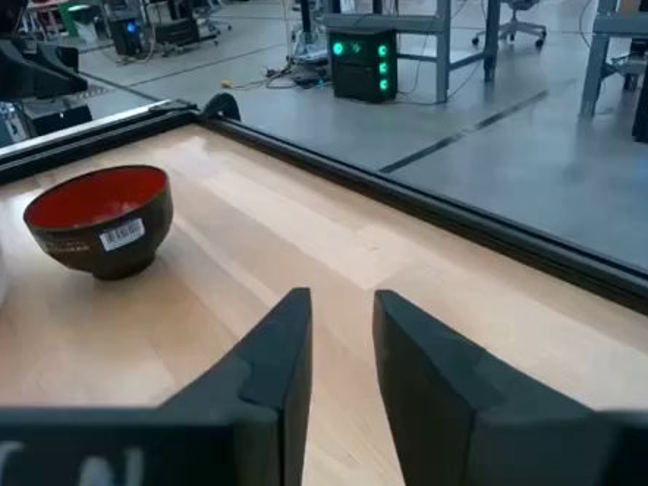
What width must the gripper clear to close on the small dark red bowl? ~10.0 cm
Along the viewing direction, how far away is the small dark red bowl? ~34.5 cm
